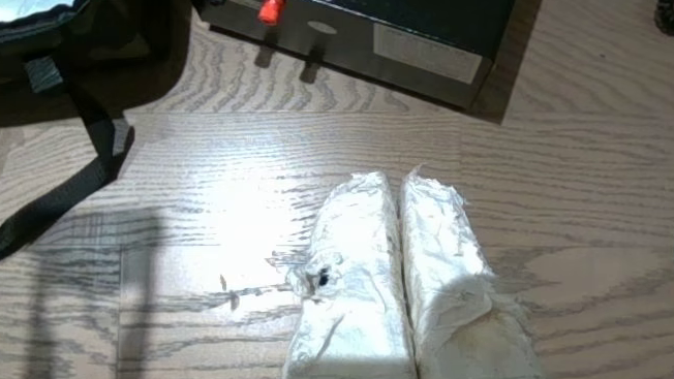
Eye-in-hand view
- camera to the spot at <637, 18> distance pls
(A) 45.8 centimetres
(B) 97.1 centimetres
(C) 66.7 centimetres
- C
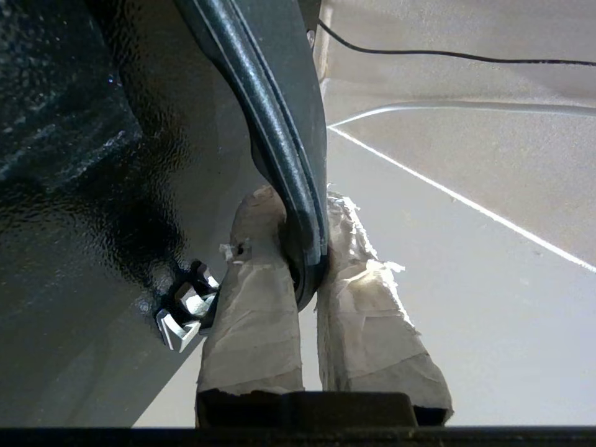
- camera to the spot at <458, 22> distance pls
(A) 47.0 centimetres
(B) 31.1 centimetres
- B
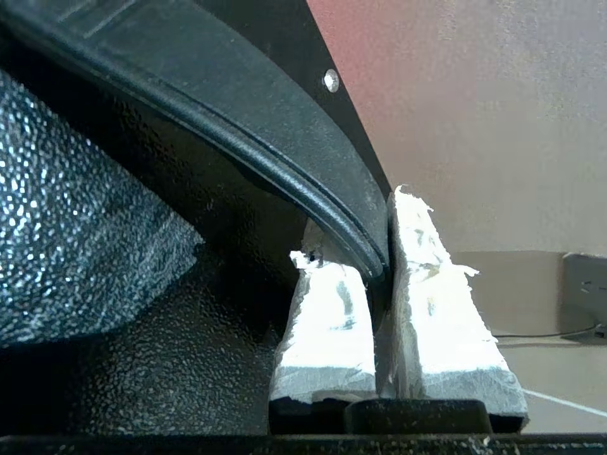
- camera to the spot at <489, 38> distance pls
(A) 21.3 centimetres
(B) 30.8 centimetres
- B
